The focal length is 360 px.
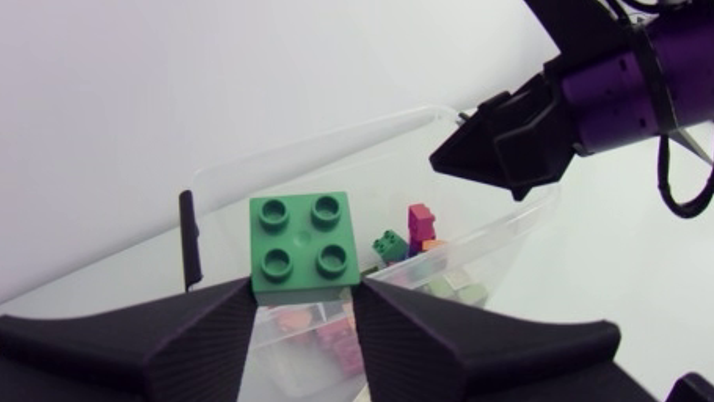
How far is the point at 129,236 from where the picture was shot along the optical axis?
1.563 ft

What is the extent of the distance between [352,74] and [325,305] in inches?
18.84

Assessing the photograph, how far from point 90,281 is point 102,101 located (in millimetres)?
270

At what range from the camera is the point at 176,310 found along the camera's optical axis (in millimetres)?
62

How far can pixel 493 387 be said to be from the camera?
4.2 cm

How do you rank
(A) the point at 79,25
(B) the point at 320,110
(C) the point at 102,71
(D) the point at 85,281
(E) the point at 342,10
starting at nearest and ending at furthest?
(A) the point at 79,25 < (C) the point at 102,71 < (D) the point at 85,281 < (E) the point at 342,10 < (B) the point at 320,110

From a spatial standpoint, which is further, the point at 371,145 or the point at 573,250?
the point at 573,250

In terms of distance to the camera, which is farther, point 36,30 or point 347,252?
point 36,30

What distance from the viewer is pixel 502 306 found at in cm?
37.4

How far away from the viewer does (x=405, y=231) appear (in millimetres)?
441

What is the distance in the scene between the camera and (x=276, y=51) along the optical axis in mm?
483

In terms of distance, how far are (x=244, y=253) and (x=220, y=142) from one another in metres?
0.225

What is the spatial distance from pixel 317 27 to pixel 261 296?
503mm

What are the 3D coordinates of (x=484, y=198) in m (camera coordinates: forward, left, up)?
(0.371, -0.139, 0.002)

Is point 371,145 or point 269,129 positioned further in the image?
point 269,129

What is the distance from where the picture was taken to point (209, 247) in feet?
0.851

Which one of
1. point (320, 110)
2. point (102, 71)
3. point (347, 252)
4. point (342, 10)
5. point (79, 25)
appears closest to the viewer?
point (347, 252)

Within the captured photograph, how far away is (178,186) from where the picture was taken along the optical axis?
492 mm

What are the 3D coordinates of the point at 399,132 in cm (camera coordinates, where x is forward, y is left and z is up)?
(37.0, -4.6, 7.1)

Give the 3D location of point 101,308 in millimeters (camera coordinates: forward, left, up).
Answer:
(376, 341, -152)

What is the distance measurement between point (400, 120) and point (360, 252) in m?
0.162

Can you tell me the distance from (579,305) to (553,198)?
211mm

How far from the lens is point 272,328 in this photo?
0.590 ft
